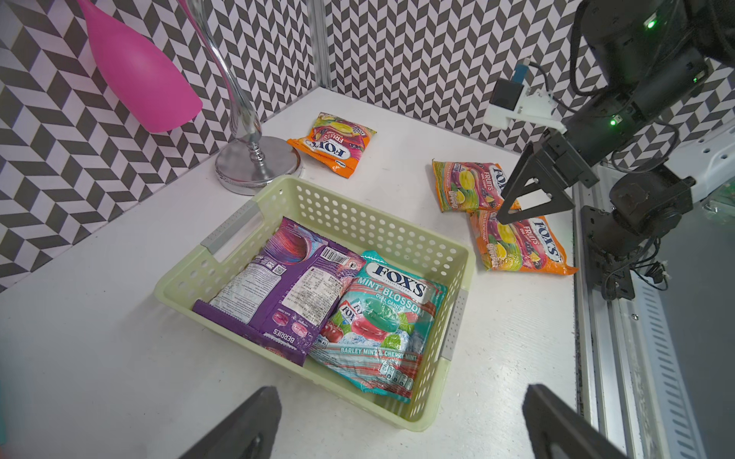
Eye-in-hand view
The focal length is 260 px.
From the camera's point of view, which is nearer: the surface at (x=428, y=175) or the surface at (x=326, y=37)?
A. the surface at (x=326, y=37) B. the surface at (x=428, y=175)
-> B.
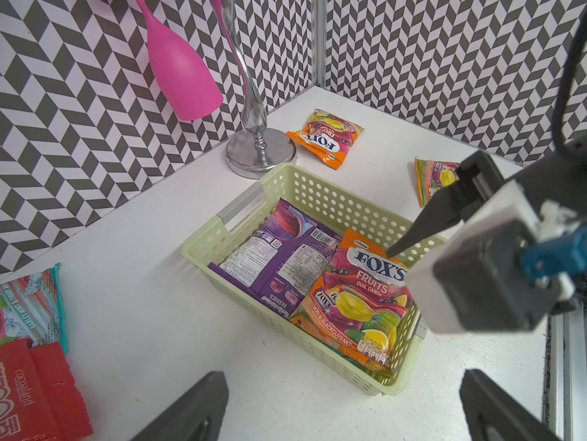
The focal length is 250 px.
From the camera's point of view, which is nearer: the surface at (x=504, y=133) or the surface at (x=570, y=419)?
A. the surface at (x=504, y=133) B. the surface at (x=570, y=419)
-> B.
